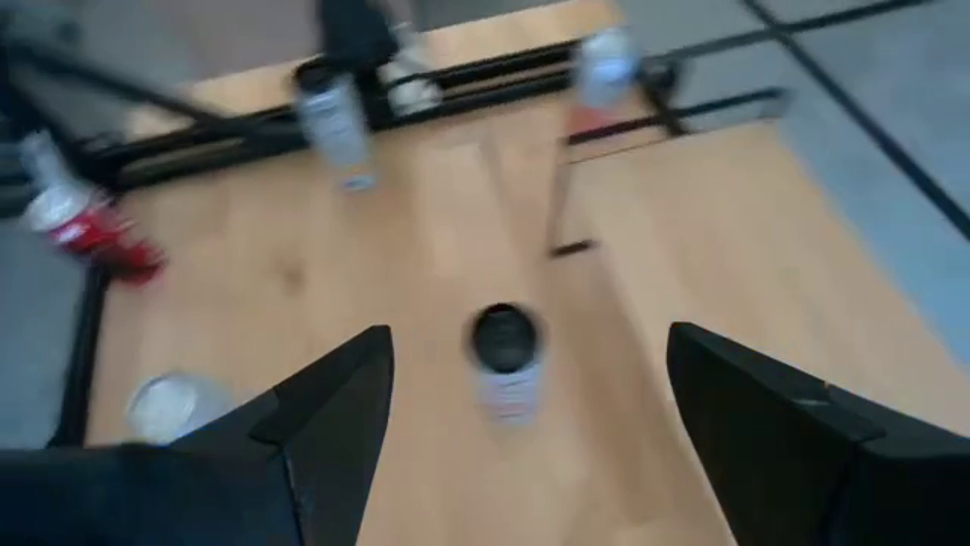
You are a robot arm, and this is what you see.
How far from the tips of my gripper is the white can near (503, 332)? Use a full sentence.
The white can near (503, 332) sits 243 mm from the gripper's fingertips.
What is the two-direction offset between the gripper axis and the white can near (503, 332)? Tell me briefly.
It's 3 mm right and 108 mm down.
